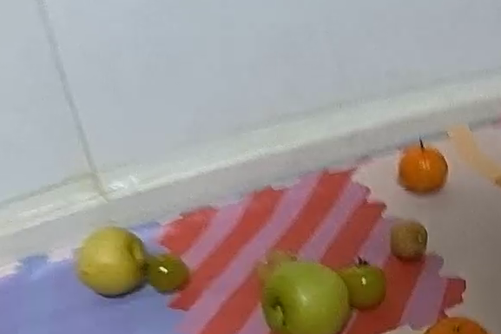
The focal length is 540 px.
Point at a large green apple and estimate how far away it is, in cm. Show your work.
Position in the image: (303, 296)
Endpoints: (261, 304), (349, 304)
Size in the image = 349 − 261 = 88 px
Real size ≈ 4.8 cm
Depth = focal length × real size / size in the image = 540 × 4.8 / 88 = 29.5 cm
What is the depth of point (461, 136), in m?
0.460
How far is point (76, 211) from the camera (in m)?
0.417
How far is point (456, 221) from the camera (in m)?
0.377
